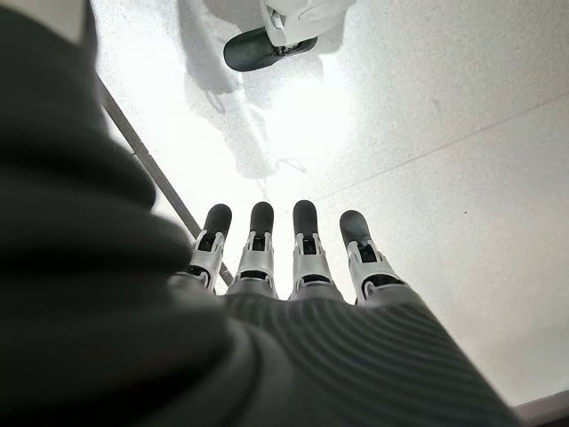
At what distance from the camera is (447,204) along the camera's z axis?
0.625 metres

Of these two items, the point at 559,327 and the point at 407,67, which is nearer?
the point at 407,67

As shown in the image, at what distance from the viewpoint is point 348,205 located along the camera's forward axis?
627 millimetres

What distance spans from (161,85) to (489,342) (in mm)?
1137

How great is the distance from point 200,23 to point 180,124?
18.3 cm

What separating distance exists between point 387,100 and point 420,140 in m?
0.117

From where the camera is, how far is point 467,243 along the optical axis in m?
0.667

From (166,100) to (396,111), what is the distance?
18.33 inches

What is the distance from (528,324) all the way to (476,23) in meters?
0.854

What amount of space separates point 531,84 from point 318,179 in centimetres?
45.7

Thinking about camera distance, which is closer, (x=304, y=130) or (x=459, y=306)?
(x=304, y=130)

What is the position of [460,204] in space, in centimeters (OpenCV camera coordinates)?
(47.0, -2.7, 62.5)

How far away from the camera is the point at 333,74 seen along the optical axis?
1.687ft

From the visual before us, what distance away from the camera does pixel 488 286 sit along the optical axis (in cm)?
71.9

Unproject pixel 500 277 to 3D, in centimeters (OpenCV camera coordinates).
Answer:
(64.3, 16.7, 70.9)

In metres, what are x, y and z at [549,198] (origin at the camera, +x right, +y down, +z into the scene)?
(0.690, -0.040, 0.620)

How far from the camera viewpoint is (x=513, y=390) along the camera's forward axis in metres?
0.905

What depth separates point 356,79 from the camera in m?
0.518

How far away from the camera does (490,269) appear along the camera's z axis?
0.699m

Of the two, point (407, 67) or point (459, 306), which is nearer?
point (407, 67)

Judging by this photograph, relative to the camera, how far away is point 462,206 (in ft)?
2.062
